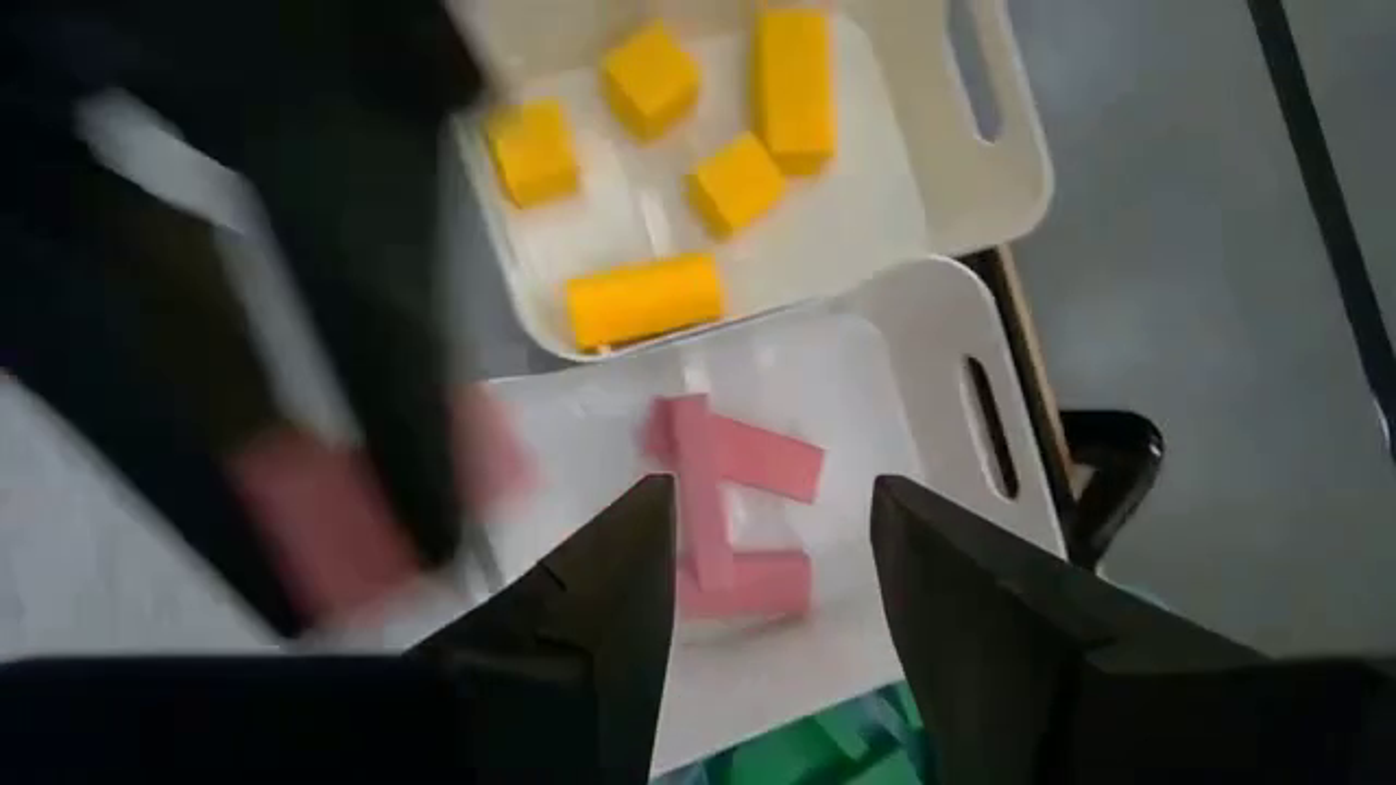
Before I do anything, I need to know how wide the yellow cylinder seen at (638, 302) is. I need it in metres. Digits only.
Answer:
0.029
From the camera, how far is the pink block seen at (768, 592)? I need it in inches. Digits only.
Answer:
12.0
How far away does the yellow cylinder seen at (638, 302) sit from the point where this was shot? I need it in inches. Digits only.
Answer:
11.2
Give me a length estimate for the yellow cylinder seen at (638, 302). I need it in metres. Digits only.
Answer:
0.062
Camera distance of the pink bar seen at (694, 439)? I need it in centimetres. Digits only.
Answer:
29.8
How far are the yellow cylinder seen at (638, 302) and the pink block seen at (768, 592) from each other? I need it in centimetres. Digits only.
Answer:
13.5
